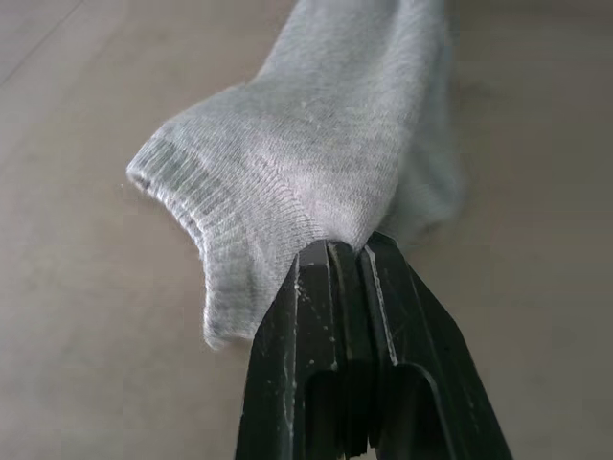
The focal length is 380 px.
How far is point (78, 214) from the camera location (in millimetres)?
146

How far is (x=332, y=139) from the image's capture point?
0.381 ft

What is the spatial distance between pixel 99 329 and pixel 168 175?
0.06 m

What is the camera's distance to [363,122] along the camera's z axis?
119mm

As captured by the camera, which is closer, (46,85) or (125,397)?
(125,397)

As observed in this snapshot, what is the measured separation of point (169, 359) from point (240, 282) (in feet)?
0.11

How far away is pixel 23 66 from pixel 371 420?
219 millimetres

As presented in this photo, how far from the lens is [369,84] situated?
13.3 centimetres

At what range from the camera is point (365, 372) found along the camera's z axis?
2.31 inches

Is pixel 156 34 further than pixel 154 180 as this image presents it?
Yes

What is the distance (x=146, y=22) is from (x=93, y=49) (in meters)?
0.03

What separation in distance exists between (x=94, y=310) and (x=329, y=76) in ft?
0.39

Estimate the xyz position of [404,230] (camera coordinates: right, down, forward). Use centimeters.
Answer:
(3.0, 0.1, 11.8)

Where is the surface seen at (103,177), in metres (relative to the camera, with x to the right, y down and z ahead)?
(-0.082, -0.020, 0.151)

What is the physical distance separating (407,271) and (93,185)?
0.13m

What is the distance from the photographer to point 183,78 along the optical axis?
0.17 meters

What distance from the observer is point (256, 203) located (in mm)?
115

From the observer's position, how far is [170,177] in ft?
0.42

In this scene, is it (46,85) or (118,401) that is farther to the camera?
(46,85)

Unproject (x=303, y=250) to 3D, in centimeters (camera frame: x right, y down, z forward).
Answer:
(-0.1, 0.5, 7.9)

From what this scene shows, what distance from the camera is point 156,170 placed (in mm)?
132
